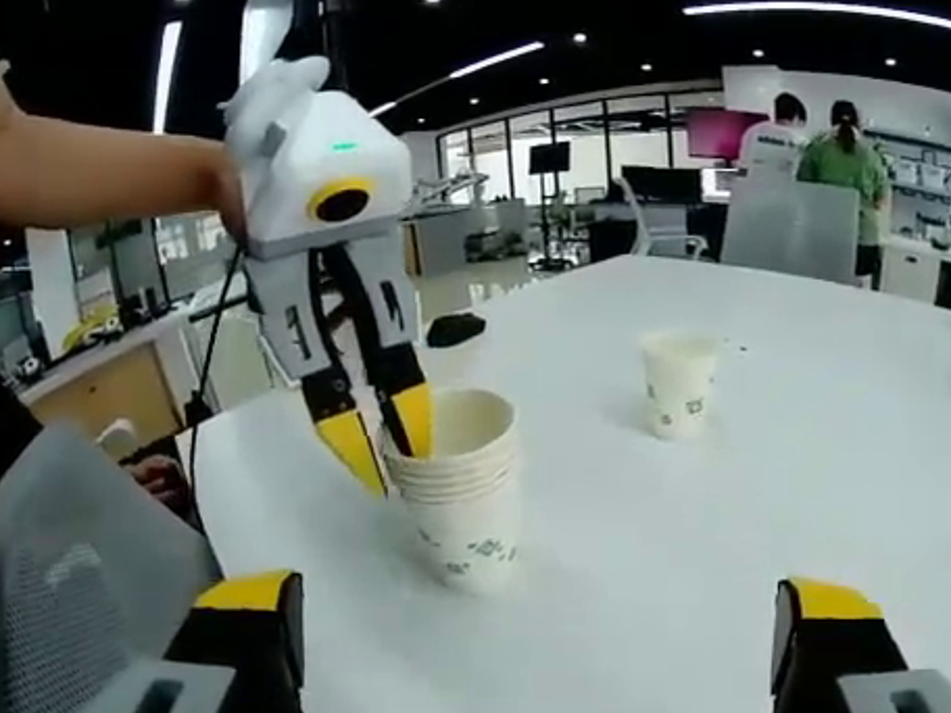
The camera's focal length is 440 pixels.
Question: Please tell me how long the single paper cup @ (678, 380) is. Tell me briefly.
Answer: Roughly 9.2 cm.

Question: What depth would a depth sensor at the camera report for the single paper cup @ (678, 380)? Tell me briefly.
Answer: 34.6 cm.

